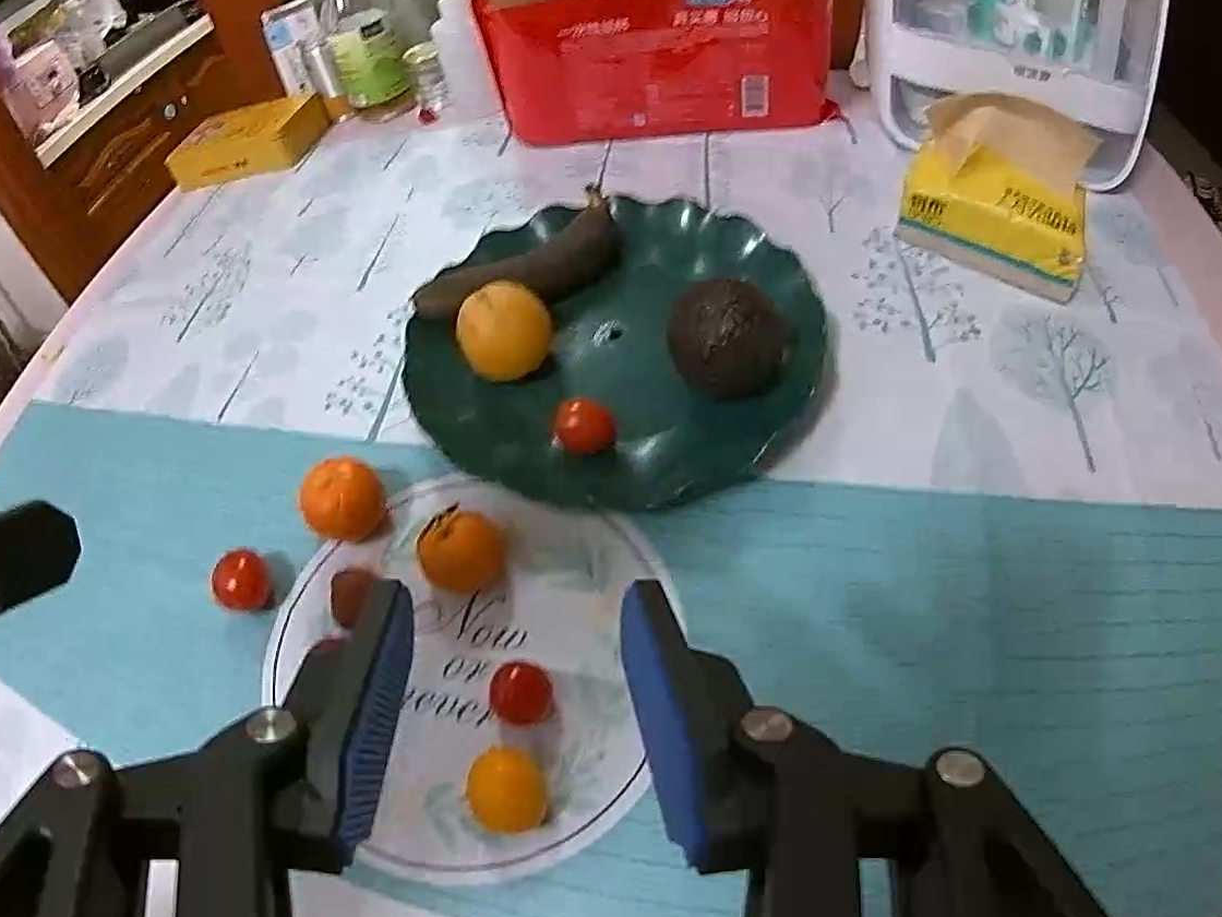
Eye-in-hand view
Is the orange fruit seen at (503, 330) nearer to the camera than the white printed circle, or the other way round? white printed circle
What gripper opening do I need for the orange fruit seen at (503, 330), in m? 0.050
depth from camera for the red tomato seen at (582, 424)
(Unit: m) 0.321
From where this photo was taken, how far away is the green plate, in m? 0.324
